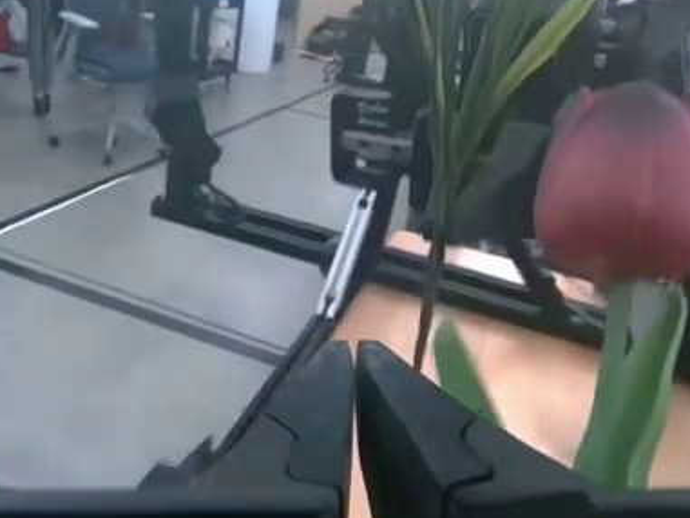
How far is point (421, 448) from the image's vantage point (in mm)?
70

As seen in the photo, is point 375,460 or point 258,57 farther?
point 258,57

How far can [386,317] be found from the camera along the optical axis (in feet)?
2.027

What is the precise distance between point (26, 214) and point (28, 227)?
128 millimetres

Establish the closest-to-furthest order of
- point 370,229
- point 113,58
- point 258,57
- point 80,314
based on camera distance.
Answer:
point 370,229 → point 80,314 → point 113,58 → point 258,57

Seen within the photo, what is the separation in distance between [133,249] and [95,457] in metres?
1.139

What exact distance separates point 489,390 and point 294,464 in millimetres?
503

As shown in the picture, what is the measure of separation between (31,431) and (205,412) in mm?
437

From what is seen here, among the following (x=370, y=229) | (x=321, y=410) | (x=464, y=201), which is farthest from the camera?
(x=370, y=229)

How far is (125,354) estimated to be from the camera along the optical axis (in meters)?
1.731

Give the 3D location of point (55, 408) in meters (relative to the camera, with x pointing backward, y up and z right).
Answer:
(-1.468, -0.391, -0.758)

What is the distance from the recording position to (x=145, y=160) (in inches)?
127.56

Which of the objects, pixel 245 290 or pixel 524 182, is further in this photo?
pixel 245 290

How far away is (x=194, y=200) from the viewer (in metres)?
0.714

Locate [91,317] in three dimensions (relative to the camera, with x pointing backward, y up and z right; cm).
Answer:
(-186.0, -19.3, -83.2)

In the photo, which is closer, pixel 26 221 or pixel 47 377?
pixel 47 377

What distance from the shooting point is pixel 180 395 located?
1.615 metres

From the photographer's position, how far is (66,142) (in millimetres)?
3278

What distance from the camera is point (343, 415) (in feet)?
0.242

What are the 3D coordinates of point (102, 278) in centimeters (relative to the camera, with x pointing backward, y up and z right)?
(-209.0, -7.0, -89.2)

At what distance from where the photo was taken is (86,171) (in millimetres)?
2954

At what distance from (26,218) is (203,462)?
2.454m

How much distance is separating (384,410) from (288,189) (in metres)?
3.233
